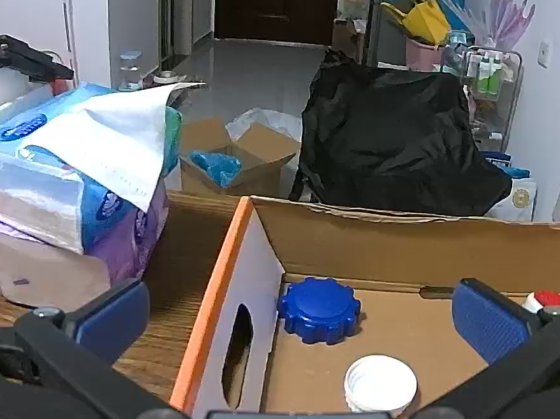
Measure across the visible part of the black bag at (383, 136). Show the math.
Actual size ≈ 50.2 cm
Opposite edges: (302, 124), (481, 152)
Size in the image = √((481 − 302)² + (152 − 124)²) = 181 px
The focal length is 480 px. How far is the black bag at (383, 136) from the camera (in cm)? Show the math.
Distance = focal length × actual size ÷ size in the image = 480 × 50.2 ÷ 181 = 133.1 cm
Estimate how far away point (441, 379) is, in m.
0.268
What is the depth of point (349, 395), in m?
0.238
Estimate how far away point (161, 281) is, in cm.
33.3
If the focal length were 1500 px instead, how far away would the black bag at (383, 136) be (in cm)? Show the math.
Distance = focal length × actual size ÷ size in the image = 1500 × 50.2 ÷ 181 = 416.0 cm
